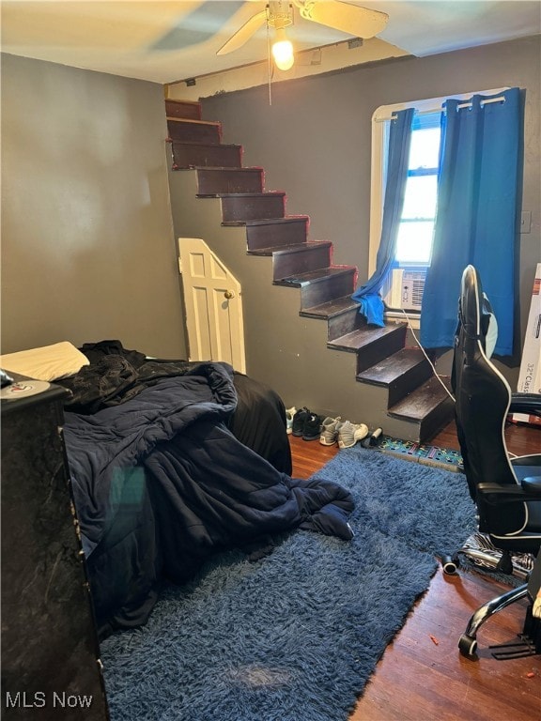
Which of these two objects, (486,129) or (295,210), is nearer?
(486,129)

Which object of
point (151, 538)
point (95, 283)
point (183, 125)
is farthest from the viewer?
point (183, 125)

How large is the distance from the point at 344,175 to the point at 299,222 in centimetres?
50

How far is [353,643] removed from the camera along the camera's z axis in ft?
5.48

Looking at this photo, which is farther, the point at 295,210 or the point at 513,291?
the point at 295,210

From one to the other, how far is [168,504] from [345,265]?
101 inches

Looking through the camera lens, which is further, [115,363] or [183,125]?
[183,125]

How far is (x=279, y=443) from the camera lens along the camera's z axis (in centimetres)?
254

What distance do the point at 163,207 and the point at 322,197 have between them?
1.26 metres

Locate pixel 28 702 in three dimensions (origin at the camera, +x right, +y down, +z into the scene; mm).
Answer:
(-432, 612, 867)

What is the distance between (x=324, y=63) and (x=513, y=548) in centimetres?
347

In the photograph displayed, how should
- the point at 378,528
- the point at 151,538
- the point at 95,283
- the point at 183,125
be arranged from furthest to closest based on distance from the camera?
the point at 183,125 > the point at 95,283 > the point at 378,528 > the point at 151,538

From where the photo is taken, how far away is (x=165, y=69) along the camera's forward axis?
3260mm

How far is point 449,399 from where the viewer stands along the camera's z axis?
10.8 feet

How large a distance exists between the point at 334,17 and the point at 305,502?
2.13 meters

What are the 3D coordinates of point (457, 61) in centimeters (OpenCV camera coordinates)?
(118, -189, 306)

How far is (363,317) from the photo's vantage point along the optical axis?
3607mm

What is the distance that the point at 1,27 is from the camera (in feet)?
8.02

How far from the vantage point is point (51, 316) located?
3240mm

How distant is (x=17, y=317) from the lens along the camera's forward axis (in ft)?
10.1

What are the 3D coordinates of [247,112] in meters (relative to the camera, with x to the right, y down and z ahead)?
(-0.19, -2.08, 4.05)

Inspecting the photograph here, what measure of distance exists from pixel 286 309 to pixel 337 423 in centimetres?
87

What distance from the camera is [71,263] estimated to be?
3.31 metres
